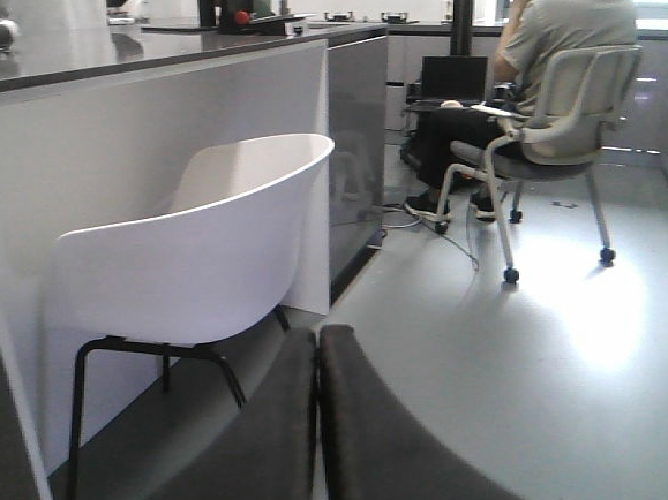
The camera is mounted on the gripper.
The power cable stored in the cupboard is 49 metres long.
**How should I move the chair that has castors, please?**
Please wait until the person has stood up, then hold the backrest and roll it gently.

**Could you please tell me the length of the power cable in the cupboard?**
The power cable in the cupboard is 49 metres long.

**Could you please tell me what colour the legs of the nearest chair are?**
Black.

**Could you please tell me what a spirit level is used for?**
A spirit level is used to check whether a surface is perfectly horizontal or vertical.

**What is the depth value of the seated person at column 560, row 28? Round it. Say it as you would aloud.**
one hundred ninety centimetres

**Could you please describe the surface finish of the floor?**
The floor looks smooth and slightly shiny, with soft reflections of light.

